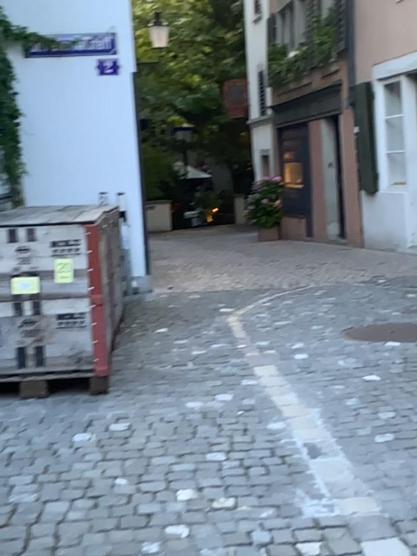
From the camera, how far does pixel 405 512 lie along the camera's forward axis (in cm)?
328

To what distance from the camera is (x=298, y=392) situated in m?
4.97

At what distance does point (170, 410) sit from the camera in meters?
4.73

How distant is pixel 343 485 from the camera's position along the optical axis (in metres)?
3.58

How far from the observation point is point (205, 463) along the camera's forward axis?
154 inches

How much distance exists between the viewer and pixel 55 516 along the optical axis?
11.2ft
